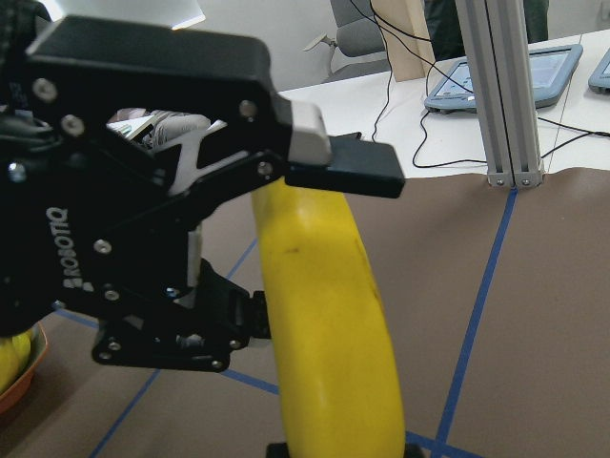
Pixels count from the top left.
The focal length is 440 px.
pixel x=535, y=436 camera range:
14.8 inches
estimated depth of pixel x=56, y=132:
5.8 inches
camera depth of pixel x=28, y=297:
7.5 inches
